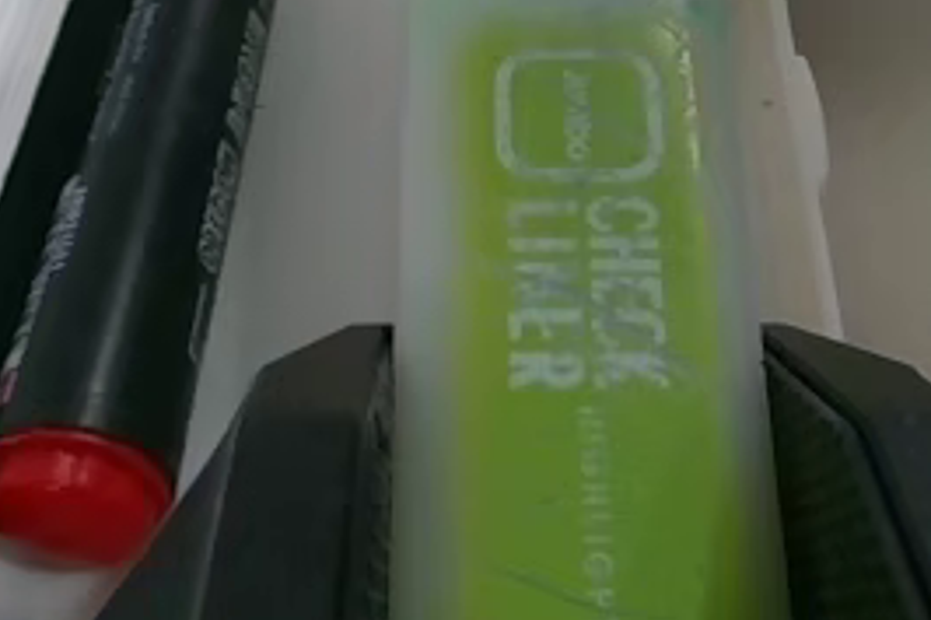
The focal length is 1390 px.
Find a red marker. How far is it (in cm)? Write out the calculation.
Pixel: (148, 246)
Endpoints: (84, 152), (235, 184)
Apparent size = sqrt((235 - 84)^2 + (184 - 152)^2) = 154 px
Physical size ≈ 1.6 cm
Depth = focal length * physical size / apparent size = 1390 * 1.6 / 154 = 14.4 cm
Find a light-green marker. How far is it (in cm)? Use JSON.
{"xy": [603, 457], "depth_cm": 8.2}
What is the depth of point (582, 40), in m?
0.096
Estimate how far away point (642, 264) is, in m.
0.088
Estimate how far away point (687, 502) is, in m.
0.081
